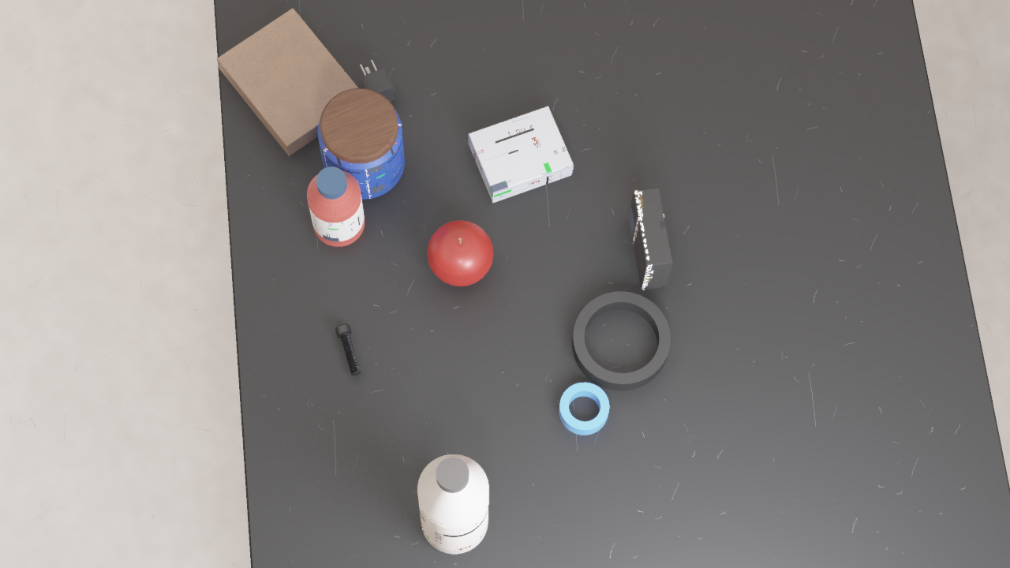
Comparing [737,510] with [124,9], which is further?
[124,9]

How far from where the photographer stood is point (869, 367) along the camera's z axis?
6.611 ft

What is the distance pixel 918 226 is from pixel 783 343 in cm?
19.7

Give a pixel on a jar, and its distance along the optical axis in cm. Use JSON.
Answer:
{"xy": [363, 140], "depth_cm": 197.8}

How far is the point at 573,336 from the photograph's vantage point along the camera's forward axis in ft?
6.550

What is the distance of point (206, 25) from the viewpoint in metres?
3.000

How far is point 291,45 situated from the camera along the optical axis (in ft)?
6.886

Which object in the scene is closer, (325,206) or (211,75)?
(325,206)

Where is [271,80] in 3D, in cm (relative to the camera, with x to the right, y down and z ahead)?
(-24.8, -21.5, 208.5)

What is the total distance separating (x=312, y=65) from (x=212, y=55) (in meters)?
0.930

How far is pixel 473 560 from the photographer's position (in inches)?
76.45

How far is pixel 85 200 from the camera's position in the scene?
2.900 metres

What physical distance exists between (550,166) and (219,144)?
1002 millimetres

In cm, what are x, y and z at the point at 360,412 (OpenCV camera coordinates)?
(-14.6, 13.0, 199.1)

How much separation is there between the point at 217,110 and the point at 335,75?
0.901 meters

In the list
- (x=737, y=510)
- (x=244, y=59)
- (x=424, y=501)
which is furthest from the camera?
(x=244, y=59)

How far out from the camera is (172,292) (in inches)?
112.37

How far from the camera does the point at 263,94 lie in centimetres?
207.9
